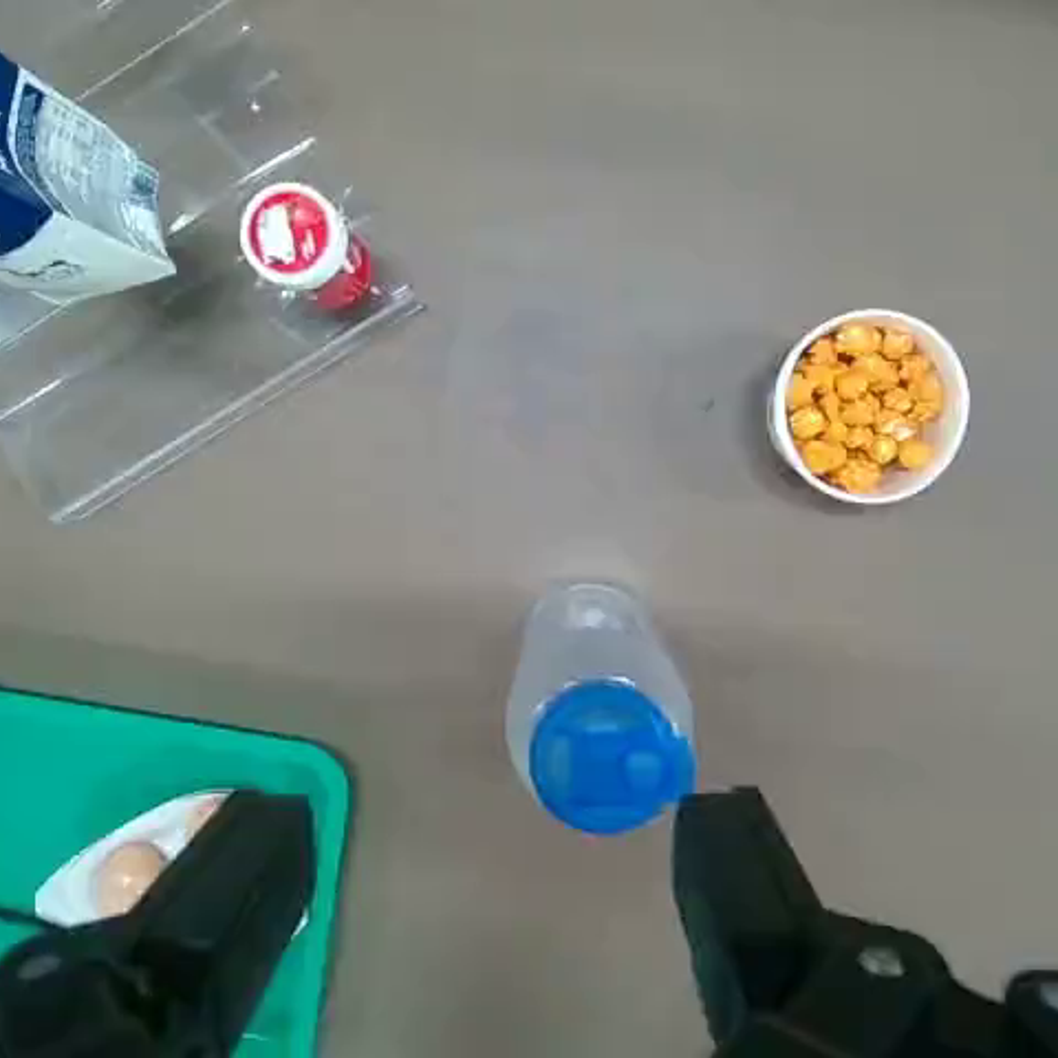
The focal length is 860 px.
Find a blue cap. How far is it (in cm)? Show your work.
Pixel: (607, 759)
Edge pixels: (557, 695), (650, 818)
Size in pixels = sqrt((650 - 557)**2 + (818 - 695)**2) = 154 px
True size ~ 6.3 cm
Depth = focal length * true size / size in pixels = 860 * 6.3 / 154 = 35.2 cm
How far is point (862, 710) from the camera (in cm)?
59.5
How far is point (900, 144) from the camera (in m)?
0.560
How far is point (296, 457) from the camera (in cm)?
58.6
